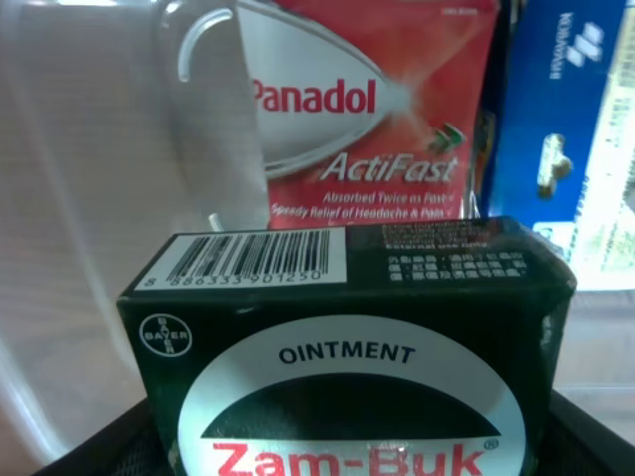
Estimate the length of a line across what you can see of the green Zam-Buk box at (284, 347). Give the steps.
Real size ≈ 6.0 cm
Endpoints: (132, 347), (558, 347)
Apparent size = 558 − 132 = 426 px
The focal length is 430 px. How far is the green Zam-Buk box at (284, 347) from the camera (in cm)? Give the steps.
Distance from the camera = focal length × real size ÷ apparent size = 430 × 6.0 ÷ 426 = 6.1 cm
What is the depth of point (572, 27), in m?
0.113
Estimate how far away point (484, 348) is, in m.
0.060
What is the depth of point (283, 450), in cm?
6.7
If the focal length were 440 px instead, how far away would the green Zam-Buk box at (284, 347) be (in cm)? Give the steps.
Distance from the camera = focal length × real size ÷ apparent size = 440 × 6.0 ÷ 426 = 6.2 cm
